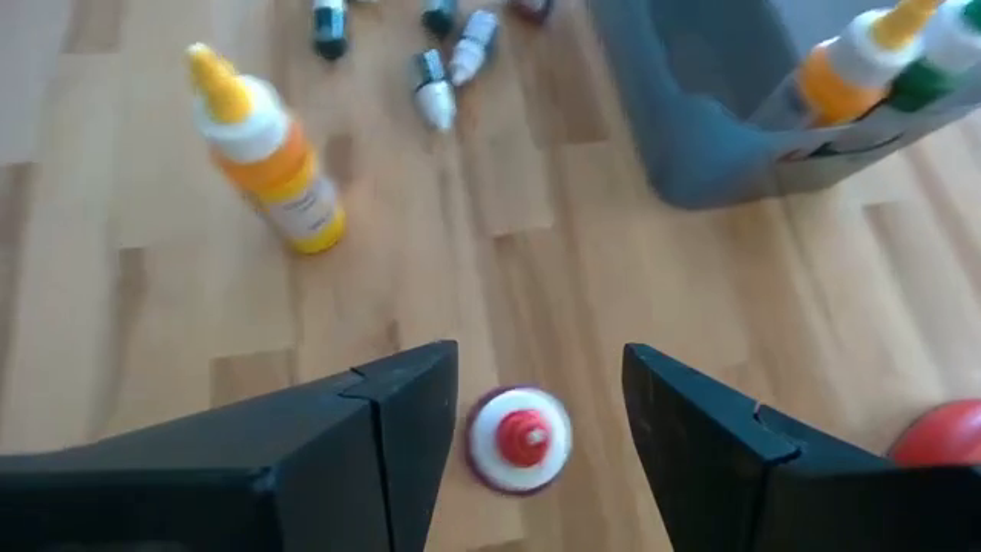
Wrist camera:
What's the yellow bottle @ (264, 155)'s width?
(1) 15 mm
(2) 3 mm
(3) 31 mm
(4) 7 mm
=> 3
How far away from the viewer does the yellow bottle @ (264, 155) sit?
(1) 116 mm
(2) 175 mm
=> 2
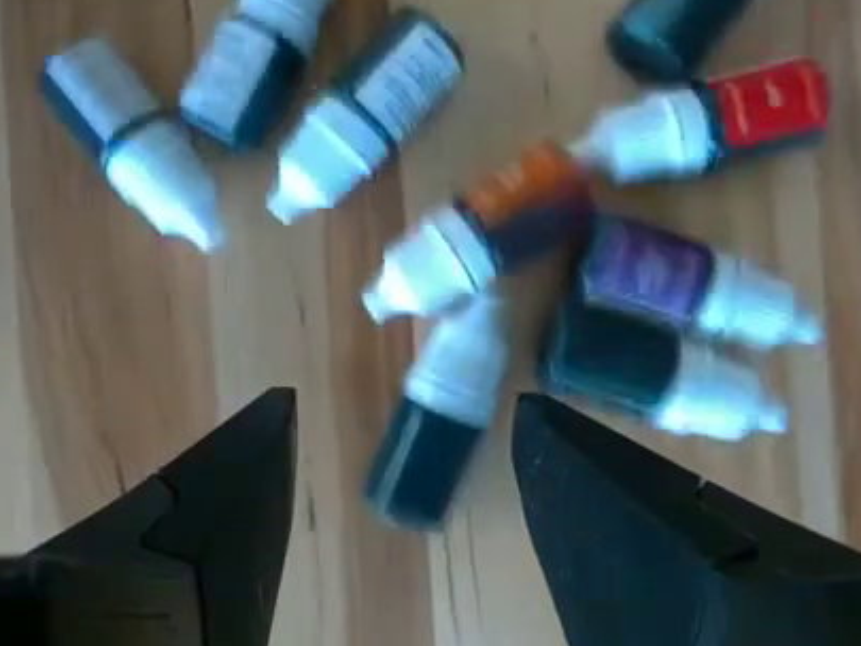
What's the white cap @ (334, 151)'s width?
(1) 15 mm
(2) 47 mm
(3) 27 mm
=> 1
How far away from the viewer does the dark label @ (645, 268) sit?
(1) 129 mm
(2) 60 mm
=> 1
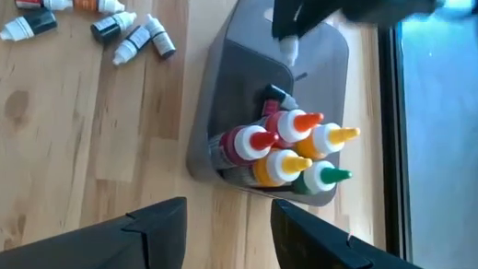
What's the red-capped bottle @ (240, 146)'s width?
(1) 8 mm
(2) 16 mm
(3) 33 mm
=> 3
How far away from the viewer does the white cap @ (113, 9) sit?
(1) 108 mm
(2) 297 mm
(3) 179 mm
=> 2
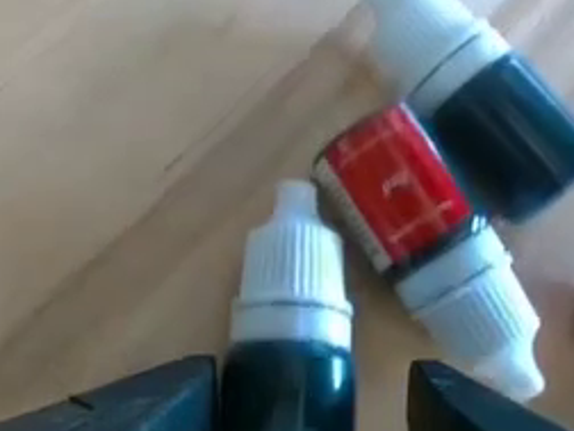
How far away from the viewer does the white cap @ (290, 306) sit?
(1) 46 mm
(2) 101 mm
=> 2
